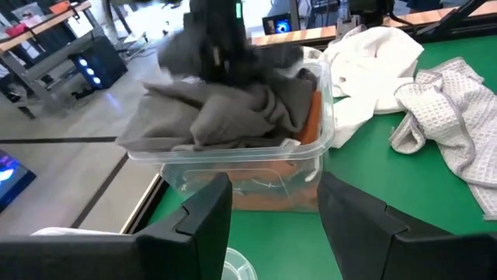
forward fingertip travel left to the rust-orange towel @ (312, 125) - 19.2 centimetres
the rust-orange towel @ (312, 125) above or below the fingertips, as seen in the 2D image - above
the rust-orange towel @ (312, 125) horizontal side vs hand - right
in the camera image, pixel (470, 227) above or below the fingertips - below
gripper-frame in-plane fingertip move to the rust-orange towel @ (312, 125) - right by 6.2 centimetres, down by 2.8 centimetres
